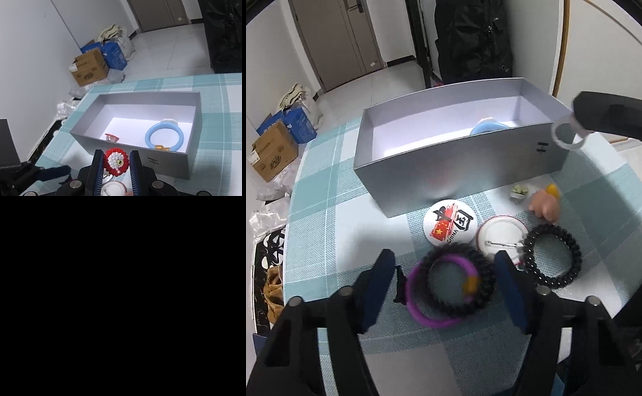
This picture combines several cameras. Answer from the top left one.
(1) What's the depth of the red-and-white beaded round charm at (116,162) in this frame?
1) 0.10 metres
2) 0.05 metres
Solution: 1
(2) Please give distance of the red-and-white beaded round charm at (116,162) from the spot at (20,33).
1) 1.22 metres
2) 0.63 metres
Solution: 1
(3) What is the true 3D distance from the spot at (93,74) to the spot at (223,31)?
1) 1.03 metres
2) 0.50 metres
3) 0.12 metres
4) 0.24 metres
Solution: 1
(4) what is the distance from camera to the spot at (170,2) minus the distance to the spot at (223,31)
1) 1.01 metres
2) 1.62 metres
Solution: 2
